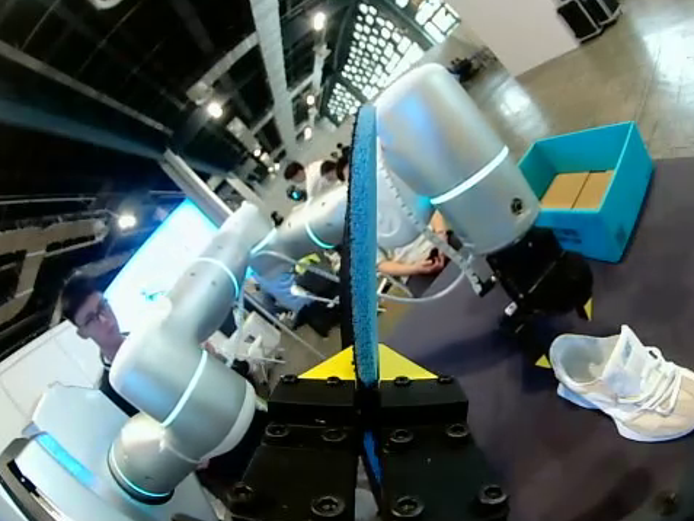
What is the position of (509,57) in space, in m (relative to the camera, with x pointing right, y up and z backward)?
(3.056, 3.821, -4.262)

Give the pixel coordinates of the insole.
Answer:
[361, 239]

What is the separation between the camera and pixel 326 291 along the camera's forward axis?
2870 millimetres

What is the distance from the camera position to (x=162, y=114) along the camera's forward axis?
4986mm

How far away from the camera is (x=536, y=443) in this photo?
0.363m

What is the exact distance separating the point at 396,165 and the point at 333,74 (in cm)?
807.2

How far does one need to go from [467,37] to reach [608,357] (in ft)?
23.725

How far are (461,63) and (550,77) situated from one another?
278.0 centimetres

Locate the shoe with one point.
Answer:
(630,379)

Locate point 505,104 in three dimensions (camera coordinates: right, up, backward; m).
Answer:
(2.708, 2.662, -4.253)

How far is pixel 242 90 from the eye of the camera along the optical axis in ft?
20.372

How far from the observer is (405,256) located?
1646 mm

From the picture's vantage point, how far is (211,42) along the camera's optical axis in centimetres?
431.5

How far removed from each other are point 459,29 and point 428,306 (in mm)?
6883

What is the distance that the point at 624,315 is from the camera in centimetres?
36.2

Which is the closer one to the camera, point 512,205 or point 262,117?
point 512,205

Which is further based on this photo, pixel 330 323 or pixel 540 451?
pixel 330 323

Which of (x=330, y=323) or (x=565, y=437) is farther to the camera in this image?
(x=330, y=323)

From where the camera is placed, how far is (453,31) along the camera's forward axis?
16.625 feet
